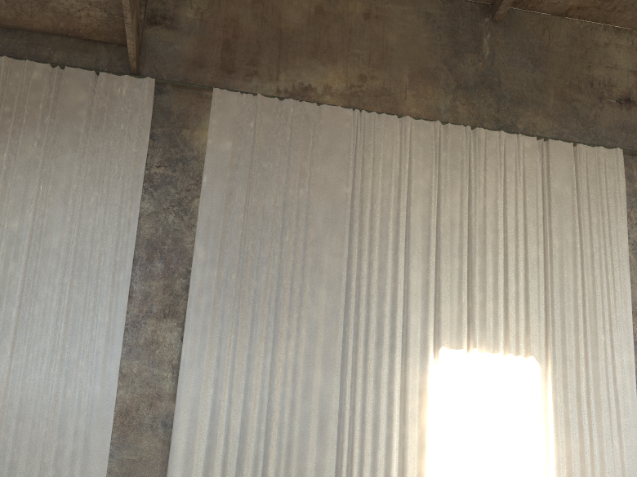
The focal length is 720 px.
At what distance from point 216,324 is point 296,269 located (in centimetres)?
161

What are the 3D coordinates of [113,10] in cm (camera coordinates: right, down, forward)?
(-333, -364, 1237)

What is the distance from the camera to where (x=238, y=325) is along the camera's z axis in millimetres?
11315

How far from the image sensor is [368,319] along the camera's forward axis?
1176cm

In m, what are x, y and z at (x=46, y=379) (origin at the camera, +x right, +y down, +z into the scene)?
(-4.05, 2.09, 10.47)

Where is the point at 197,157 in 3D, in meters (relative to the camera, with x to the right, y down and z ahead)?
(-2.06, -1.34, 12.57)

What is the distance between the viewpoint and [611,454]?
11.6m

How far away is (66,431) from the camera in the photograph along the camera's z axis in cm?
1022

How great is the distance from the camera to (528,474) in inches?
442

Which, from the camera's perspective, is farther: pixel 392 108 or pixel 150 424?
pixel 392 108

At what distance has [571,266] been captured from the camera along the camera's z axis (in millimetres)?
12851

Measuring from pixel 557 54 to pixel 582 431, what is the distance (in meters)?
7.44

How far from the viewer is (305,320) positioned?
38.0 feet

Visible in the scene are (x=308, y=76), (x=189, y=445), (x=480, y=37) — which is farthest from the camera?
(x=480, y=37)

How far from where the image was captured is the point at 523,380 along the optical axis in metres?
11.9

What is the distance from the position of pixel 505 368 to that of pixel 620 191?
426 cm

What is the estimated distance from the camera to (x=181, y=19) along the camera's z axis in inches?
534

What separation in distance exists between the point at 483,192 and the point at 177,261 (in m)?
5.54

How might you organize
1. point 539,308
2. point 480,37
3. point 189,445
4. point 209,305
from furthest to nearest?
point 480,37 → point 539,308 → point 209,305 → point 189,445

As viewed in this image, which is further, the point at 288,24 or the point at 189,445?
the point at 288,24

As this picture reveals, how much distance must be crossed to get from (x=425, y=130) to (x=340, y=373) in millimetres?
4813

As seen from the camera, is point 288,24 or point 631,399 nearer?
point 631,399

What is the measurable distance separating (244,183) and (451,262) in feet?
12.3
